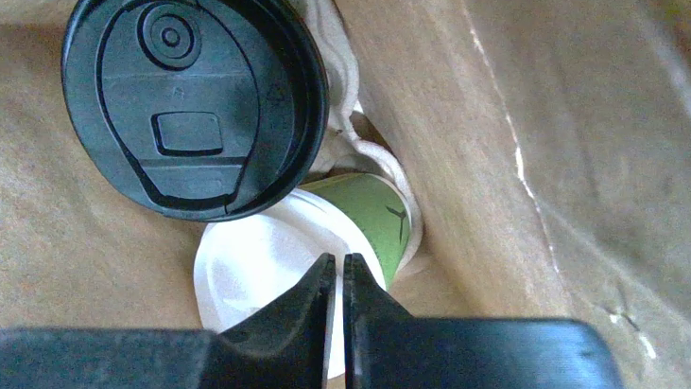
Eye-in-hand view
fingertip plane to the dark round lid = 5.2 cm
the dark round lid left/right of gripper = left
